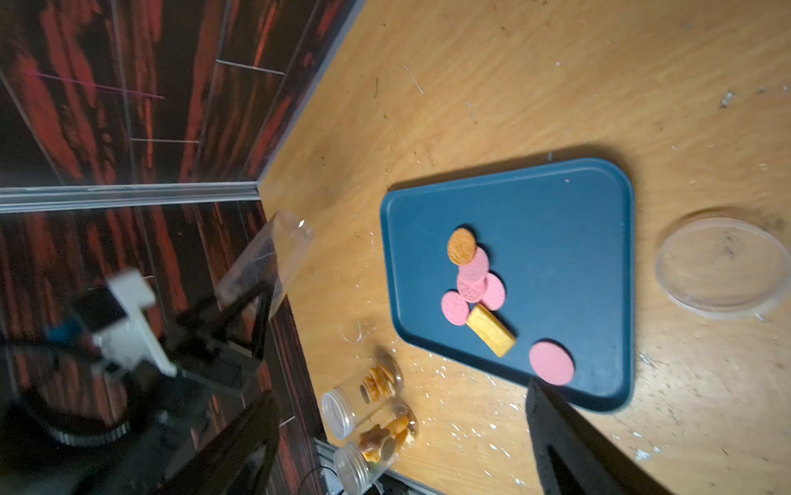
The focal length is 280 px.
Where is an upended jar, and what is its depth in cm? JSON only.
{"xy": [355, 399], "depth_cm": 42.4}
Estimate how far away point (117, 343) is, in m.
0.217
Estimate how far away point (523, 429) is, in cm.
32.6
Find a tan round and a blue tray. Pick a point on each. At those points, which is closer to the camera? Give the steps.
Tan round: pixel (462, 239), depth ≈ 33.3 cm
Blue tray: pixel (550, 217), depth ≈ 26.7 cm
Compare the depths: 26.7 < 33.3
Closer: blue tray
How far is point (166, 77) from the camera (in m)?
0.433
